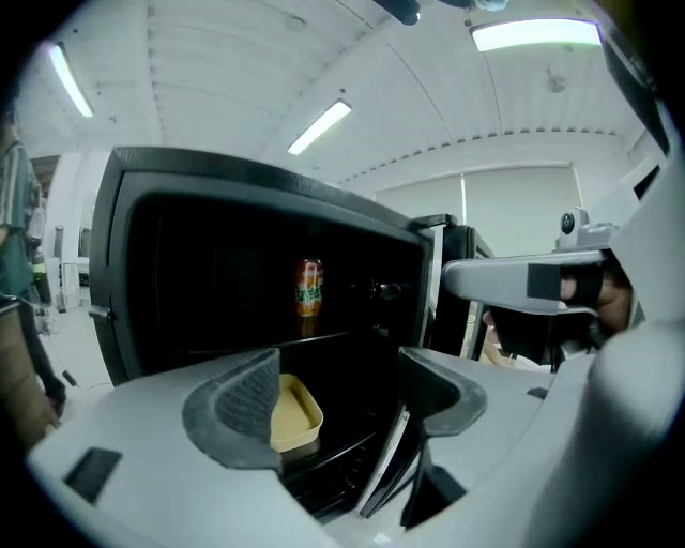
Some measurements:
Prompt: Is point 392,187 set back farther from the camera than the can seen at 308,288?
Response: yes

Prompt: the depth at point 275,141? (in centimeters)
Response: That's 227.7 centimeters.

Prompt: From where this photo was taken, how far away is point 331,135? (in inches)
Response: Depth: 86.1 inches.

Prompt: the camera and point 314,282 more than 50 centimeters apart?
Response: no

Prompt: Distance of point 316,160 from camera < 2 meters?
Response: no

